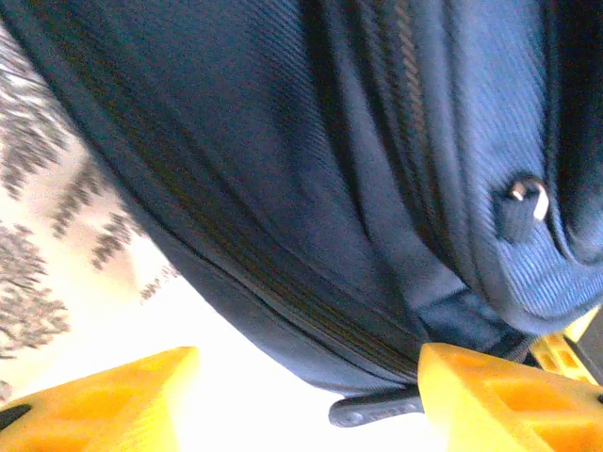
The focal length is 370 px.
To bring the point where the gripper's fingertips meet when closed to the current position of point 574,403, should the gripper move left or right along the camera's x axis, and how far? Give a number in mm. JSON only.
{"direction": "right", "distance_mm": 44}

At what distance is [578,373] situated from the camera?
0.141 meters

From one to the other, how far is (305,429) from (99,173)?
140 mm

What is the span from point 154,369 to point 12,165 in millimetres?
57

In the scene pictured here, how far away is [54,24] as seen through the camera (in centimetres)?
7.7

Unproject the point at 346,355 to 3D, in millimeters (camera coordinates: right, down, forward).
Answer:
(13, 40, 113)

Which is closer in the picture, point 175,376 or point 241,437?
point 175,376

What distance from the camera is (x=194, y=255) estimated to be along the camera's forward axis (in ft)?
0.320

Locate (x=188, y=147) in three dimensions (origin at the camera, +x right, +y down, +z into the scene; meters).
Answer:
(-0.028, -0.019, 0.089)

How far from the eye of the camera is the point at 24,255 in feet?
0.284

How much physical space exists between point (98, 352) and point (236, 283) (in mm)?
43

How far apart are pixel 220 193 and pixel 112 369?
0.047 metres

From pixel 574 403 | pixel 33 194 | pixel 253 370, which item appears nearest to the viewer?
pixel 574 403

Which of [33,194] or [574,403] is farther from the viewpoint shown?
[33,194]

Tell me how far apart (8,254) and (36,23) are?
0.051m

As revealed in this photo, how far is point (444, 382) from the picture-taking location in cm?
7.8

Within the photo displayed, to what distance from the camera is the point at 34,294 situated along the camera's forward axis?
0.291ft

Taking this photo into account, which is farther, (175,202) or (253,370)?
(253,370)

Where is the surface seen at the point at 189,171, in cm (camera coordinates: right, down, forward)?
(-2.8, -1.4, 9.1)

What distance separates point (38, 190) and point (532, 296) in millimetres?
129

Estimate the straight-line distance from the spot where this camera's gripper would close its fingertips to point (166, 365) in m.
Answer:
0.035

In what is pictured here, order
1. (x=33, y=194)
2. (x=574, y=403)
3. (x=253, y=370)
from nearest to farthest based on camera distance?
(x=574, y=403) < (x=33, y=194) < (x=253, y=370)

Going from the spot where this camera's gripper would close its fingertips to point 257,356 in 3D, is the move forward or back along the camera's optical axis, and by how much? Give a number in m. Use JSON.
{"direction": "forward", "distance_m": 0.048}

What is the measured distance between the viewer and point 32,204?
8.6cm

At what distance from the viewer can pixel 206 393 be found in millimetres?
127

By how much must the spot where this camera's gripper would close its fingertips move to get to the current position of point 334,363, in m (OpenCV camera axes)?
(0.008, 0.010, 0.023)

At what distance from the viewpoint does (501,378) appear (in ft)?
0.232
